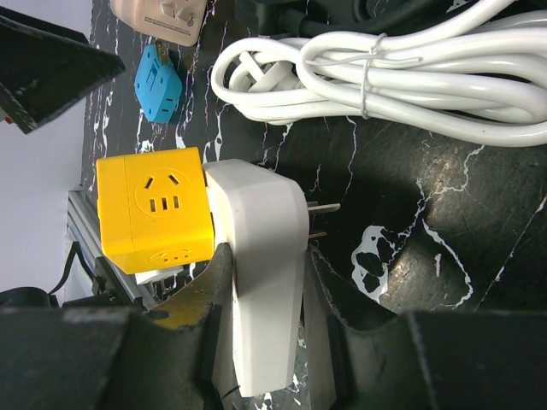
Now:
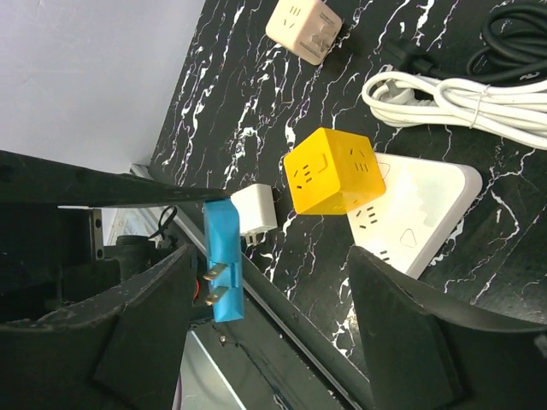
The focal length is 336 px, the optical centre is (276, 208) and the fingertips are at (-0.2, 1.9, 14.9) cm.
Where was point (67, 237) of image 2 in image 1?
out of view
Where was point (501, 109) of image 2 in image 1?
[401, 78]
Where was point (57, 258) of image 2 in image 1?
out of view
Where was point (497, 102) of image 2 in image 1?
[395, 66]
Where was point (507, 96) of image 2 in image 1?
[410, 51]
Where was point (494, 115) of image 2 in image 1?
[393, 91]
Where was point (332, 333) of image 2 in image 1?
out of view
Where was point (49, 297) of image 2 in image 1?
out of view
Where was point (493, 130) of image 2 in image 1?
[396, 116]
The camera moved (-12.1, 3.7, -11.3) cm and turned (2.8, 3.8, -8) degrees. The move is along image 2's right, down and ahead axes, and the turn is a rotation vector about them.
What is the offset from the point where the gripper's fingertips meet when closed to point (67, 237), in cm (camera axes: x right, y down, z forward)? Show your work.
In image 1: out of view, so can't triangulate
Depth by eye ≈ 20.7 cm
Right of the camera = (x − centre x) × depth ÷ focal length = (67 − 276) × 20.7 ÷ 336 = -12.9 cm
Down from the camera = (y − centre y) × depth ÷ focal length = (237 − 208) × 20.7 ÷ 336 = 1.8 cm
Offset = (right, down, depth) − fingertips = (-12.9, 1.8, 20.7) − (-0.2, 1.9, 14.9) = (-12.7, -0.1, 5.8) cm
Would closing now pinch that exact spot? no
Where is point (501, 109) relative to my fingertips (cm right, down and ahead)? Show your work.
In image 1: (401, 78)
Lens distortion: small
With the camera's turn undone = (401, 78) rotated by (-2.8, -3.8, 8) degrees = (389, 116)
Disparity in x = 389 − 501 = -112 px
Pixels from centre = 389 − 276 = 113 px
Depth = (focal length × move right − pixels from centre × move ahead) ÷ disparity = (336 × (-12.1) − 113 × (-11.3)) ÷ (-112) = (-4065.6 − (-1276.9)) ÷ (-112) = -2788.7 ÷ (-112) = 24.9 cm
Right of the camera ≈ 16.9 cm
Down from the camera ≈ -7.4 cm
Offset = (right, down, depth) − fingertips = (16.9, -7.4, 24.9) − (-0.2, 1.9, 14.9) = (17.1, -9.3, 10.0) cm
Would closing now pinch that exact spot? no
